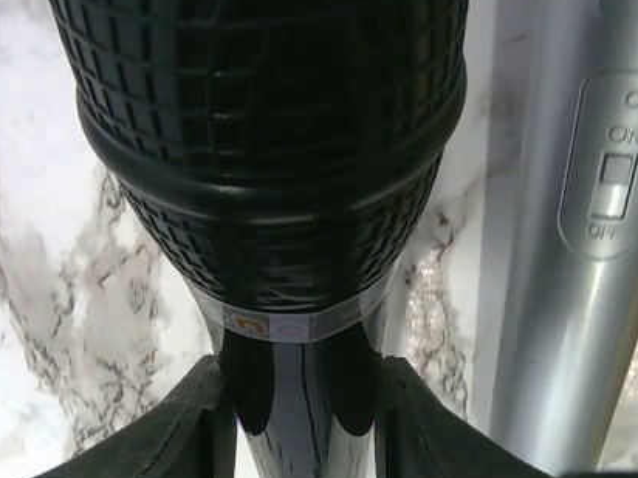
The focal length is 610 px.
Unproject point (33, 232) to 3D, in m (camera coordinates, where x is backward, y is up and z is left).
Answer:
(-0.209, 0.002, 0.097)

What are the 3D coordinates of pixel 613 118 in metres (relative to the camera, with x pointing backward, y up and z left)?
(-0.107, 0.021, -0.052)

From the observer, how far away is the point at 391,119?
61 mm

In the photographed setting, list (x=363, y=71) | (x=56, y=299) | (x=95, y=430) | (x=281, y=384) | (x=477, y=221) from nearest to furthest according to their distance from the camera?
(x=363, y=71)
(x=281, y=384)
(x=477, y=221)
(x=56, y=299)
(x=95, y=430)

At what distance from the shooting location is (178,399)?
0.111m

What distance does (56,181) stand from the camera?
197 millimetres

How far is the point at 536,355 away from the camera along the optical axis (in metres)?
0.142

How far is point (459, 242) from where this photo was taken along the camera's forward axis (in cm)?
16.8

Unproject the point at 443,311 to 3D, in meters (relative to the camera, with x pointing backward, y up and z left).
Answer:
(-0.179, -0.022, -0.037)

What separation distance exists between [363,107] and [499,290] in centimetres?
12.5

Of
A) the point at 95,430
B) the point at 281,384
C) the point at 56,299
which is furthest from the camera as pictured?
the point at 95,430

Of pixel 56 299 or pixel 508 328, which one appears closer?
pixel 508 328

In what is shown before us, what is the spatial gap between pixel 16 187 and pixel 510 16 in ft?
0.520

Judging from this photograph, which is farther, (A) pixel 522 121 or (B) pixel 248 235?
(A) pixel 522 121

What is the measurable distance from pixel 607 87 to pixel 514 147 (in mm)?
47

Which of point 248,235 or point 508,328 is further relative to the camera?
point 508,328

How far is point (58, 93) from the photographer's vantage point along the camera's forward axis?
0.181 m

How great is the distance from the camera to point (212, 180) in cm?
6.3

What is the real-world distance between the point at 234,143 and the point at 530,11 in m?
0.104

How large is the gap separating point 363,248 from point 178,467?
0.131 ft

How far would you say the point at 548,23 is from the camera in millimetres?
110

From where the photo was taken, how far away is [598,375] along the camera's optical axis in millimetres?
138

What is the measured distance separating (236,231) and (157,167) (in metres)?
0.010
